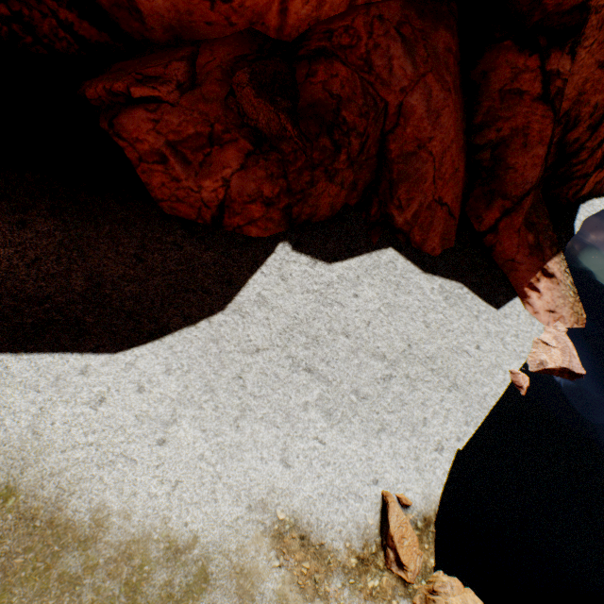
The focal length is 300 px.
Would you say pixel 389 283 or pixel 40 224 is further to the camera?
pixel 389 283

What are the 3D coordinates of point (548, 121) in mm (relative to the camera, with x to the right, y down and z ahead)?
(9621, -7046, 11773)

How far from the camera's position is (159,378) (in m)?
6.67

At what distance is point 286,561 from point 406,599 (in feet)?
9.43

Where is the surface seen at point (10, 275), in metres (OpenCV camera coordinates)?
(-6.64, -0.61, 6.89)

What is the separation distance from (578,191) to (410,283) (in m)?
16.7

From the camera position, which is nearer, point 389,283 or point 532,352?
point 389,283

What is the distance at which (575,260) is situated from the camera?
53.3ft

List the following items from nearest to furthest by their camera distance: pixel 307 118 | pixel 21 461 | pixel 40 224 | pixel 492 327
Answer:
pixel 21 461 → pixel 40 224 → pixel 307 118 → pixel 492 327

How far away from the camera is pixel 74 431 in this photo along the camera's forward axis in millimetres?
5762

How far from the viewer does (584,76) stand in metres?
12.9

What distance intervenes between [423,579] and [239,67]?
45.4 feet

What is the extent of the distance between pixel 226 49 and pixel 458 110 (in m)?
8.33

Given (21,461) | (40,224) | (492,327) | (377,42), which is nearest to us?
(21,461)

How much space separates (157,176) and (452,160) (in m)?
9.71

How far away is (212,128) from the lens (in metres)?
8.00

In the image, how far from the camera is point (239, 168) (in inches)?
317

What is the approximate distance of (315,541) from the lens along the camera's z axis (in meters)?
6.14

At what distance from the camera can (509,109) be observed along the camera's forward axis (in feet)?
38.3

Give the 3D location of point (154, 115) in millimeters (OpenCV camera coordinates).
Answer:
(-3802, -4798, 7773)

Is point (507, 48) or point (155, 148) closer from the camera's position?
point (155, 148)

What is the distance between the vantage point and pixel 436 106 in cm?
969

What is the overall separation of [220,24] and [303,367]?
10800 mm
